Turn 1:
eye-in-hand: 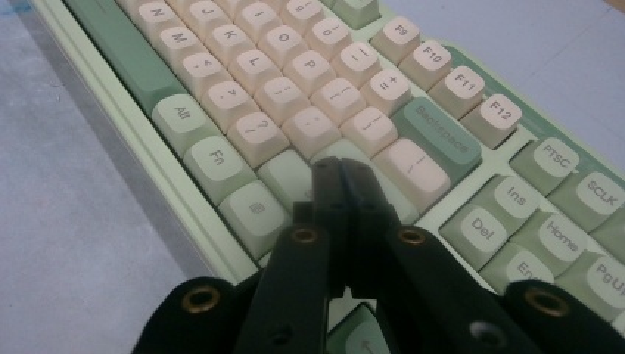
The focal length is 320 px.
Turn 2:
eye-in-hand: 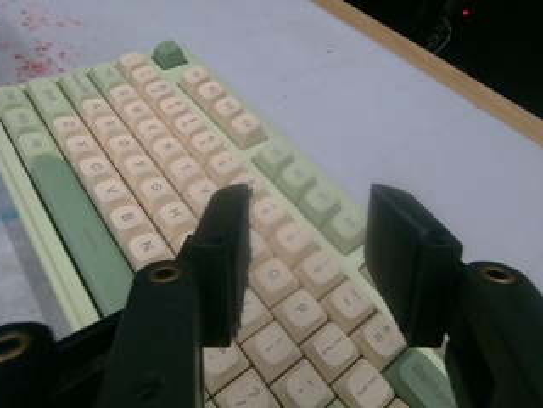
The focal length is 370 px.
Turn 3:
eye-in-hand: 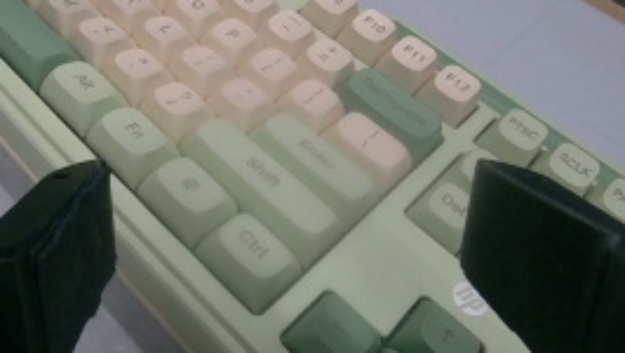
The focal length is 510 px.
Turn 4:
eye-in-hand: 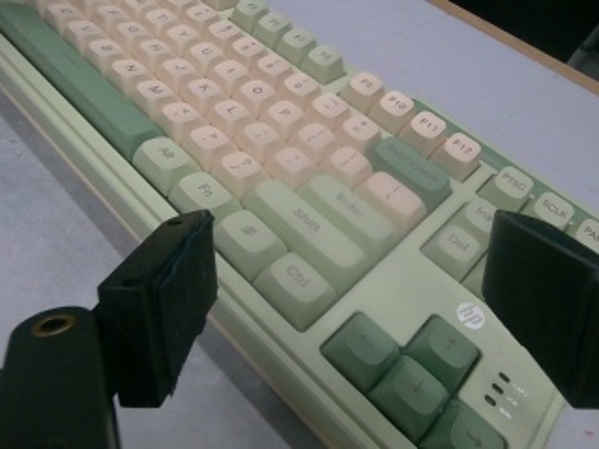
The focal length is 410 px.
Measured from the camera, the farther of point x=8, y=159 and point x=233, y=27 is point x=233, y=27.
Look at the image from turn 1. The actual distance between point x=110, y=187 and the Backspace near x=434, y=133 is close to 13.1 cm.
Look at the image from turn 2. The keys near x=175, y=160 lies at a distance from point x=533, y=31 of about 166.8 cm.
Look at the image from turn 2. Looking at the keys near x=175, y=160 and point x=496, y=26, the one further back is point x=496, y=26.
